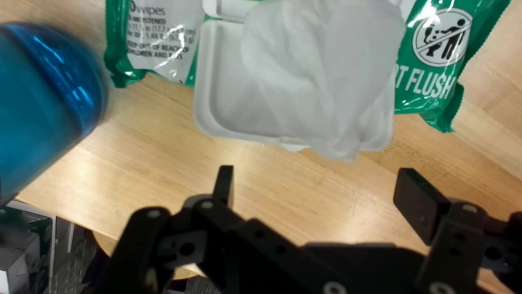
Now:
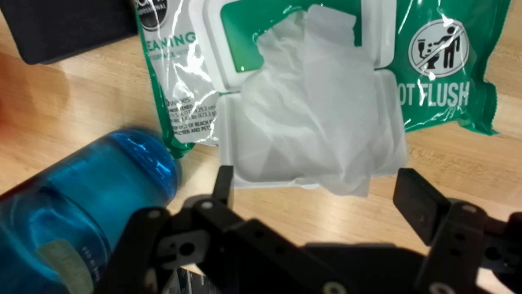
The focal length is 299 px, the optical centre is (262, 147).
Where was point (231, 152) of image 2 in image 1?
[211, 93]
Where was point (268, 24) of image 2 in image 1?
out of view
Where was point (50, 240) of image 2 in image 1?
out of view
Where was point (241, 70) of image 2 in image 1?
out of view
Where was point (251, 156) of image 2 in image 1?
[232, 100]
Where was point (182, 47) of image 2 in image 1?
out of view
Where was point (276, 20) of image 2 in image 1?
out of view
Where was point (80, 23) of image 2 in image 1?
out of view
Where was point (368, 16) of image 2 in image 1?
out of view
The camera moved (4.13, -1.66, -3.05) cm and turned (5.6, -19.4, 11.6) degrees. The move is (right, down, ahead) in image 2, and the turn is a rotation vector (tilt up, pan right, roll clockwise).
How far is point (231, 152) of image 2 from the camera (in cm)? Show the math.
Same point in image 1: (211, 93)
Lens distortion: small
With the camera's turn undone = (211, 93) rotated by (-5.6, 19.4, -11.6) degrees = (306, 124)
Shift in x = 306 - 231 = 75 px
Pixels from centre = 306 - 262 = 44 px
Depth = (focal length × move right - pixels from centre × move ahead) / shift = (299 × 4.13 - 44 × (-3.05)) / 75 = (1234.87 - (-134.2)) / 75 = 1369.07 / 75 = 18.3 cm
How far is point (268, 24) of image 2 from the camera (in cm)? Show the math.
Same point in image 1: out of view, so can't triangulate
Depth ≈ 16.5 cm
